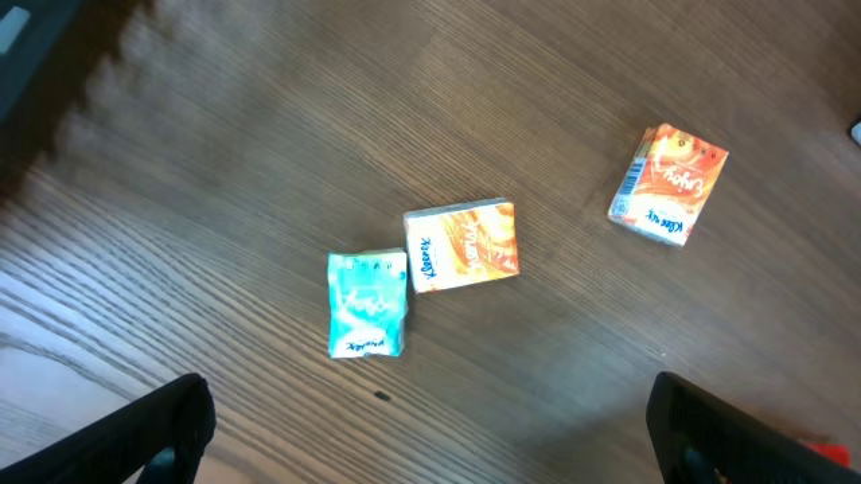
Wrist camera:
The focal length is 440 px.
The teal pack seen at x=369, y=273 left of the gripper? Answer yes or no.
yes
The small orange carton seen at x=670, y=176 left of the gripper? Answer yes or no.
no
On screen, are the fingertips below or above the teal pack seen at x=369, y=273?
In the photo, the fingertips are below the teal pack seen at x=369, y=273.
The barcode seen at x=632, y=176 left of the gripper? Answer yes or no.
no
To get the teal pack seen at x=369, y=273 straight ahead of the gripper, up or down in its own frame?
It's down.
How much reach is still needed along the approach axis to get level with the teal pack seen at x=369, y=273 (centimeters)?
Close to 16.8 centimeters.
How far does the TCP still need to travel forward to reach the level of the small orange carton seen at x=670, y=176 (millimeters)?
Around 218 millimeters forward.
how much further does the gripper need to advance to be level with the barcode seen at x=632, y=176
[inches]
Something like 9.0 inches.
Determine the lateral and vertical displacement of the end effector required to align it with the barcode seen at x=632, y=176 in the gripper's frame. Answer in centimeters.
It's 14.4 centimeters right and 2.2 centimeters down.
